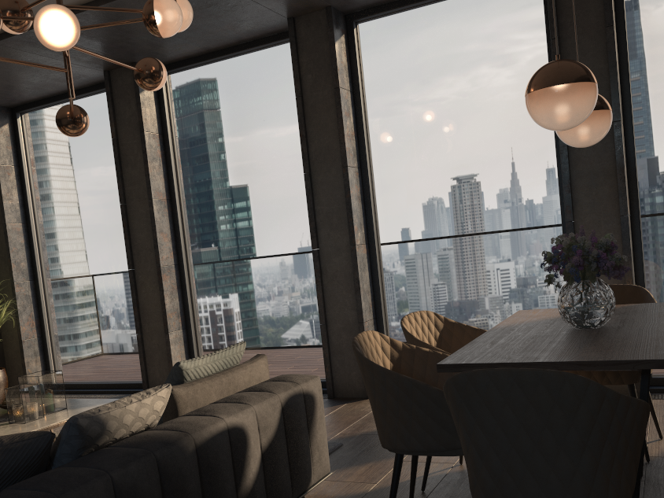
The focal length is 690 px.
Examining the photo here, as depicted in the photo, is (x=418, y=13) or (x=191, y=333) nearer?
(x=418, y=13)

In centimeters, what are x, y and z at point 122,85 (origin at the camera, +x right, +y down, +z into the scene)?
(-188, -146, 630)

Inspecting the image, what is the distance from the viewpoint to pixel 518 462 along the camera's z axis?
71.5 inches

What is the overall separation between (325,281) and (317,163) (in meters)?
0.93

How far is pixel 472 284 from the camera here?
17.4 feet

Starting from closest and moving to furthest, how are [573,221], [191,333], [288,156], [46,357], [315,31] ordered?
[573,221] < [315,31] < [288,156] < [191,333] < [46,357]

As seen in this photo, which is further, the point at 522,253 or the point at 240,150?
the point at 240,150

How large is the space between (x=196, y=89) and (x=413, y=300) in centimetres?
272

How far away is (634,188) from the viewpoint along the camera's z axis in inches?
187

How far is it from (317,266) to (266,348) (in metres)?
1.05

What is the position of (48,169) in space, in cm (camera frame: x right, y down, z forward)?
(-291, -81, 711)

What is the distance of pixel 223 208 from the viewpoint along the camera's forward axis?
6.22 metres

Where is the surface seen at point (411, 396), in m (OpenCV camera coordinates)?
(0.29, 0.54, 2.51)

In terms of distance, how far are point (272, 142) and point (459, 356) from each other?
3.91 meters

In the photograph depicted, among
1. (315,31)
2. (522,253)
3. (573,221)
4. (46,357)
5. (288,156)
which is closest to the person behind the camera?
(573,221)

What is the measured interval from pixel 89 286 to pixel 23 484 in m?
5.21

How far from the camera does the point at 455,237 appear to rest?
5331 millimetres

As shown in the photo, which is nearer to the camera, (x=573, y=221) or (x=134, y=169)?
(x=573, y=221)

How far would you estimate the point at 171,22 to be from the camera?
334 cm

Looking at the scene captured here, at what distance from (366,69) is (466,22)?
827 millimetres

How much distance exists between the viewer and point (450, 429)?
2.49 meters

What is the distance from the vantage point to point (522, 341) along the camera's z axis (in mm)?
2597

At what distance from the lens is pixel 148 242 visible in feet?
20.6
